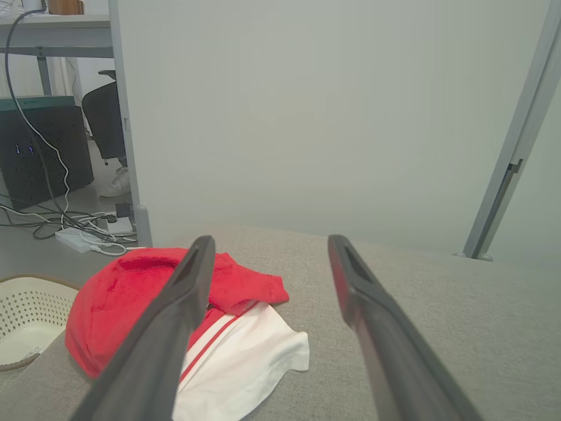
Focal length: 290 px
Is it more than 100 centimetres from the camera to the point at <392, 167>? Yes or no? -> No.
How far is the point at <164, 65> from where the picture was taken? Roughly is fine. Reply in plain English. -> About 74 centimetres.
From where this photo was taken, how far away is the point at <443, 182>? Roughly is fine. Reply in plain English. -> 72 centimetres.
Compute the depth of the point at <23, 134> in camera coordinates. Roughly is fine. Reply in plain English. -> I'd say 136 centimetres.
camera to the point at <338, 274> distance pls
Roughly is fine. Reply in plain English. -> Roughly 9 centimetres.
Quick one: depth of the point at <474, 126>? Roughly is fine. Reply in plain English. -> 66 centimetres from the camera.
